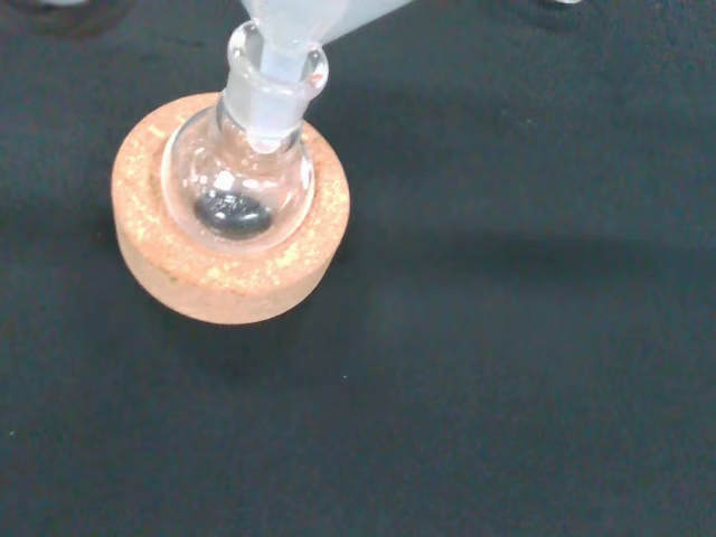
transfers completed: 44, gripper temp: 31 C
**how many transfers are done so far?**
44 transfers are completed.

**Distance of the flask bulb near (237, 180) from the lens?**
approx. 8.3 inches

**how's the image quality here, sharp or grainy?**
It's a bit soft and grainy, with bright glare on the glass.

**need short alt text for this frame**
Glass flask on a cork ring with a plastic funnel in its neck.

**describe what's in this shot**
A small clear glass round-bottom flask sits in a cork ring on a dark surface, with a translucent white funnel in its neck.

